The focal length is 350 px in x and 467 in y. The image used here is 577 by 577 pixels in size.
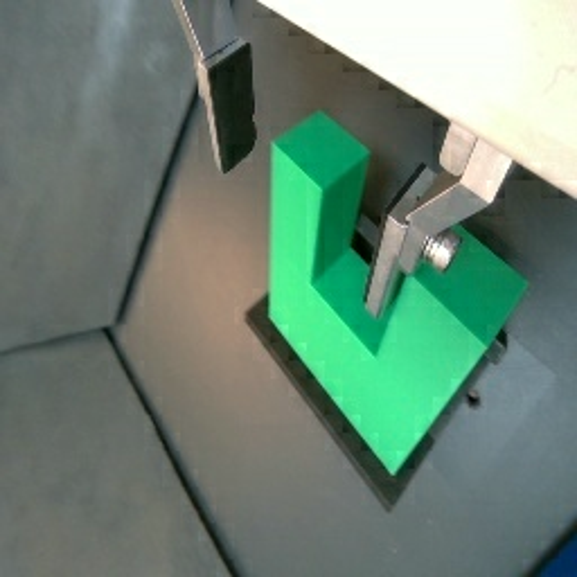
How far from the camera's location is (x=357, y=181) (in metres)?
0.152

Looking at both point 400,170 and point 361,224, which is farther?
point 400,170

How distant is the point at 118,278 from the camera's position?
1.129 feet

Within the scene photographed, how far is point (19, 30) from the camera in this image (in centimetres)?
27.4

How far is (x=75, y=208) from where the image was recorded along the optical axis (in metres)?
0.320

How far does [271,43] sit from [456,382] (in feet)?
0.734

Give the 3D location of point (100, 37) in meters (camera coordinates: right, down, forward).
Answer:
(-0.145, -0.151, 0.278)

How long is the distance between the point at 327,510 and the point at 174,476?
5.74 inches

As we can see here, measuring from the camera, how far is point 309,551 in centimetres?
24.4

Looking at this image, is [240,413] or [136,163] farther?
[136,163]

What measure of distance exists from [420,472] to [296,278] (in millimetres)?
115

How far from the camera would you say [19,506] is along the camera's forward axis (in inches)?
11.79

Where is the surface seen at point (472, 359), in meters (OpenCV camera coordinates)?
(0.060, 0.017, 0.110)

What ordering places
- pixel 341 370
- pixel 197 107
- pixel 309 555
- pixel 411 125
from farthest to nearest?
pixel 197 107 > pixel 309 555 > pixel 411 125 > pixel 341 370

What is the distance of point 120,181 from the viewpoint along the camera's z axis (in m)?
0.315

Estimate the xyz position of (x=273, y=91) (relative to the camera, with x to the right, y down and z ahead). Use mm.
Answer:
(-6, -109, 259)

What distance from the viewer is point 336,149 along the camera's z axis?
0.148 m

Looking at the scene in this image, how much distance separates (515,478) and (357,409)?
8.5cm

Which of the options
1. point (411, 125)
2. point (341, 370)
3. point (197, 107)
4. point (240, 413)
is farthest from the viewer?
point (197, 107)

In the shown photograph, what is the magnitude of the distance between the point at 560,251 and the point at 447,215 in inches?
4.42

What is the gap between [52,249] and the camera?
330 millimetres

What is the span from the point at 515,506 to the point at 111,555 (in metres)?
0.288

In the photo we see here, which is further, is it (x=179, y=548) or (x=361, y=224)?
(x=179, y=548)
